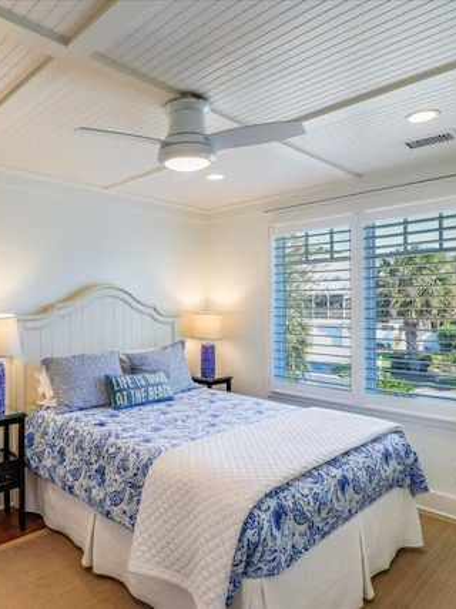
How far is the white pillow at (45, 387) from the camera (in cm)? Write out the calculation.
Edge pixels: (42, 363), (45, 406)
Actual size ≈ 31.7 cm
Size in the image = √((45 − 42)² + (406 − 363)²) = 43 px
Focal length ≈ 450 px
Distance = focal length × actual size / size in the image = 450 × 31.7 / 43 = 331.7 cm
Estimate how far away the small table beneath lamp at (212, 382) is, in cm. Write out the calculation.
Edge pixels: (192, 379), (232, 379)
Actual size ≈ 38.3 cm
Size in the image = 232 − 192 = 40 px
Distance = focal length × actual size / size in the image = 450 × 38.3 / 40 = 430.9 cm
